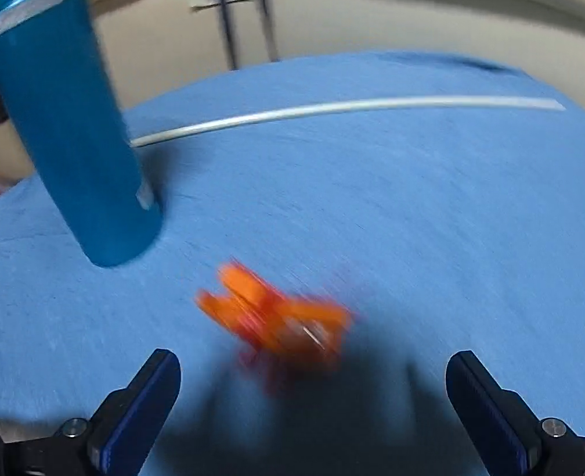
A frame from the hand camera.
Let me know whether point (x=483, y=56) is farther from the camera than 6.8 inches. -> Yes
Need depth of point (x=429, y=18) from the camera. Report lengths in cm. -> 38.5 centimeters
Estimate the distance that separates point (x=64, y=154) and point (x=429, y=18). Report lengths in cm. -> 45.2 centimeters
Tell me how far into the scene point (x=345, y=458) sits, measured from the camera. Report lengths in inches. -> 5.1 inches
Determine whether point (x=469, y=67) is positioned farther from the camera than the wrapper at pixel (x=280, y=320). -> Yes
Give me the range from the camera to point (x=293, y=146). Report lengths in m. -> 0.286 meters
